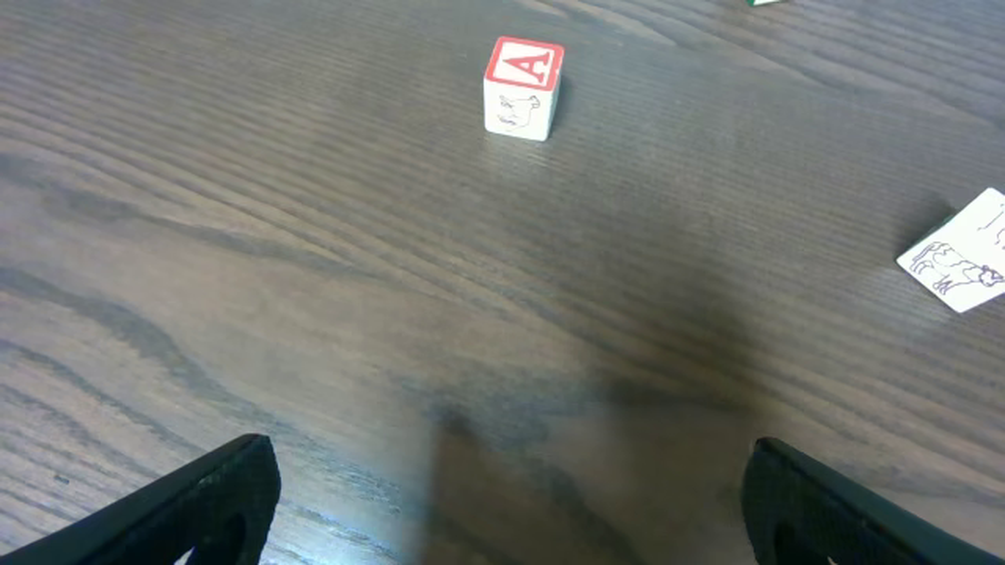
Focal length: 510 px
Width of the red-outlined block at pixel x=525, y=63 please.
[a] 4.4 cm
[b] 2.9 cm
b
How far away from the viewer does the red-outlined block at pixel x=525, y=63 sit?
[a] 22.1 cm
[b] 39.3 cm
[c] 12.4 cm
a
